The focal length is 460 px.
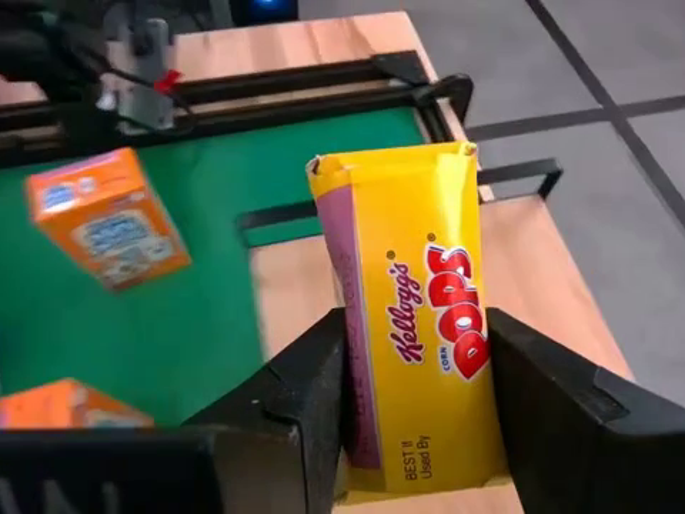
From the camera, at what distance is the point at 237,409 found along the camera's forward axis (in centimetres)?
6.4

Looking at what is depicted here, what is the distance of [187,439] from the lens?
37 millimetres

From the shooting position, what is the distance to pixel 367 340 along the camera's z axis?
0.291ft

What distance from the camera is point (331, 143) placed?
1.713 feet

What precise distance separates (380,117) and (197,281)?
10.86 inches

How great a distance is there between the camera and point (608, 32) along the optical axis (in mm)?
1938

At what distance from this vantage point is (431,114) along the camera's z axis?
535mm

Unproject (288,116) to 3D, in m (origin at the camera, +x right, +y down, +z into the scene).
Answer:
(-0.059, -0.159, 0.530)

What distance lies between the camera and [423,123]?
0.54 m

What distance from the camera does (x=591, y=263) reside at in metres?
1.37

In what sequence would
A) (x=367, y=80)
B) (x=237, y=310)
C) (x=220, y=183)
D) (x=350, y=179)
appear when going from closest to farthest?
(x=350, y=179) < (x=237, y=310) < (x=220, y=183) < (x=367, y=80)

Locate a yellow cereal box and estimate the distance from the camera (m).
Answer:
[413,339], 0.088 m

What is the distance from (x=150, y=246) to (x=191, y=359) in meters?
0.10

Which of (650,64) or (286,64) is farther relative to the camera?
(650,64)

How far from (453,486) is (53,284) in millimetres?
453

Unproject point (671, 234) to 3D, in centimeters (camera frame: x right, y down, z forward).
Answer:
(107.1, -7.2, 141.8)

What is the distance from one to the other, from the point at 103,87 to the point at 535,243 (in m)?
0.44

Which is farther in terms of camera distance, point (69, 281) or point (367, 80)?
point (367, 80)
